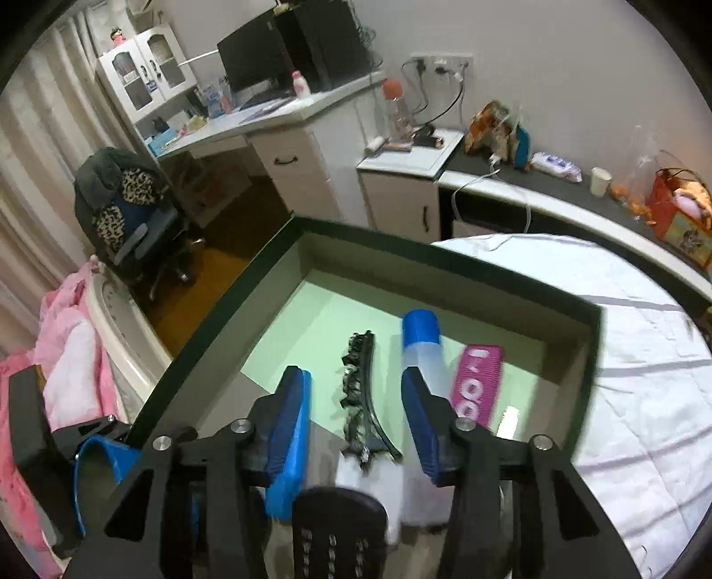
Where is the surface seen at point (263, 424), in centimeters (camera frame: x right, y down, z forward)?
(-2.7, 3.8, 7.8)

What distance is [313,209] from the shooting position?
1034 mm

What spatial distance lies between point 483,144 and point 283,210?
1289 mm

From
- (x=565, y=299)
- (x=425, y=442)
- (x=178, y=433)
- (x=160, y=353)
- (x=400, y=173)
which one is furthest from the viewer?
(x=160, y=353)

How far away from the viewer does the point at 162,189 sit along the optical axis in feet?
4.577

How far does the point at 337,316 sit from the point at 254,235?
5.227ft

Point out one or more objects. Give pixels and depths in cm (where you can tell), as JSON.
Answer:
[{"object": "bottle", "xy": [422, 348], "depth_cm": 15.4}, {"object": "box", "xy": [442, 254], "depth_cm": 16.0}, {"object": "hair clip", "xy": [364, 391], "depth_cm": 15.2}, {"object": "office chair", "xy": [133, 217], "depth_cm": 131.9}, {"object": "blue mug", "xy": [99, 463]}, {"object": "pink comb", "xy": [475, 383], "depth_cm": 14.1}]

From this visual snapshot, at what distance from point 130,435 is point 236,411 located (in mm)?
97

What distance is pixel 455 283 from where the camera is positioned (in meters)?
0.169

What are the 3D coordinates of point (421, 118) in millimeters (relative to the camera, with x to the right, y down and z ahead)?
(305, -798, 951)

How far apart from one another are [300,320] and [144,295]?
205.9 cm

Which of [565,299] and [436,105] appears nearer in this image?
[565,299]

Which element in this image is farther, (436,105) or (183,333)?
(183,333)

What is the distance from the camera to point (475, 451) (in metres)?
0.062

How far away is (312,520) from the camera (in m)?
0.097

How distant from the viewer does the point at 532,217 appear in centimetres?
67.1

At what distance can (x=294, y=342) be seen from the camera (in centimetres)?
21.5

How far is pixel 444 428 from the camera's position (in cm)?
7.5
